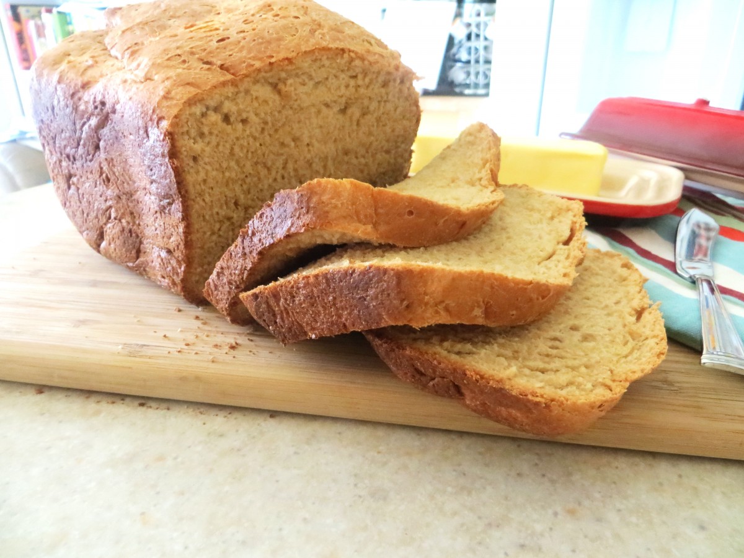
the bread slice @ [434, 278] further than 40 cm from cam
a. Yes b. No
b. No
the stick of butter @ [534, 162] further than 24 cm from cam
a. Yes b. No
a. Yes
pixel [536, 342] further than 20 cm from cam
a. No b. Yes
b. Yes
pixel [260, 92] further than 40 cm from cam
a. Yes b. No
b. No
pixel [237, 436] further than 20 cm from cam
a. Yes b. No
a. Yes
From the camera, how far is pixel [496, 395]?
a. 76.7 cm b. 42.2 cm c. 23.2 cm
c. 23.2 cm
